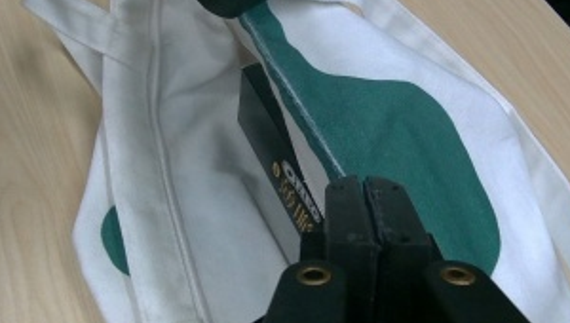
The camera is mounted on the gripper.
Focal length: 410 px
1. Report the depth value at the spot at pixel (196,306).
approx. 20.8cm
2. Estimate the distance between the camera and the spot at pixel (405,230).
approx. 8.0cm
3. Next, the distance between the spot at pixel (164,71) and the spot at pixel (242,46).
approx. 5.5cm
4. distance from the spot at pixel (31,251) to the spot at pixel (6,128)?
approx. 8.3cm
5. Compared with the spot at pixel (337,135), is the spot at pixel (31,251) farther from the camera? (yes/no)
yes
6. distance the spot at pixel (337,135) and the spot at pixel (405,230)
approx. 8.6cm
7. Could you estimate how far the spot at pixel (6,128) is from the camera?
approx. 26.7cm
